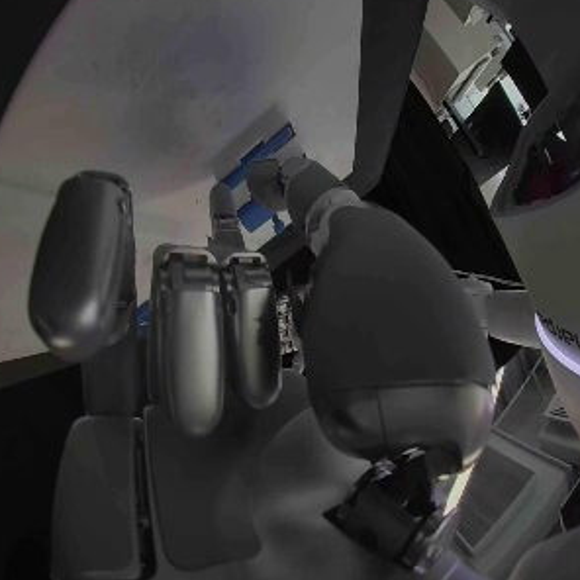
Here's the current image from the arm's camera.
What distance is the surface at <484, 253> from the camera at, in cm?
118.1 centimetres

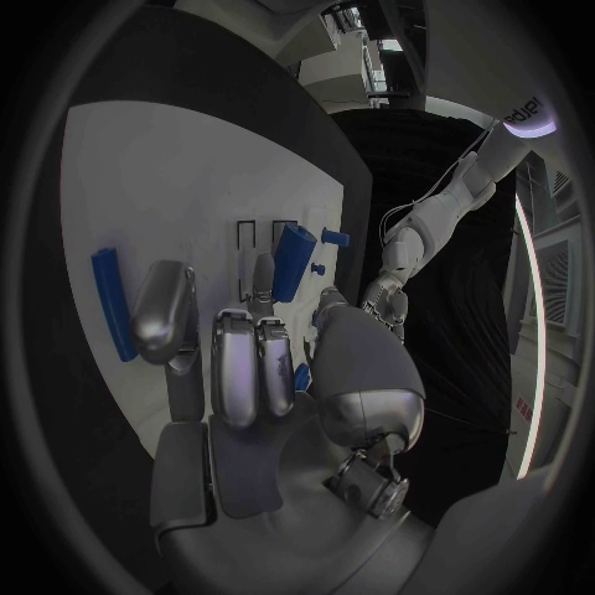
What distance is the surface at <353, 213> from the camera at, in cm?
40.0 centimetres

